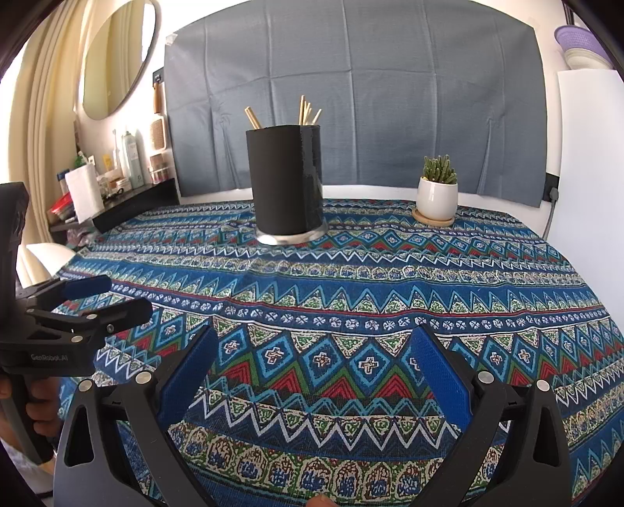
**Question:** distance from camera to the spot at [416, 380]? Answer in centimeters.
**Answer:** 14.1 centimeters

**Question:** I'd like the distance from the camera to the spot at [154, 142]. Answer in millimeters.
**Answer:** 604 millimeters

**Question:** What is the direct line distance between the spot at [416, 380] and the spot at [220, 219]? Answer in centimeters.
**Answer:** 44.2 centimeters

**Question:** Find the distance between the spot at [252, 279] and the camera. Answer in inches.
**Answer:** 10.4 inches

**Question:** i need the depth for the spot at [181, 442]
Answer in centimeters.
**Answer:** 10.3 centimeters

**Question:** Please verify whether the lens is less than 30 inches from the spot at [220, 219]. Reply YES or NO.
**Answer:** YES

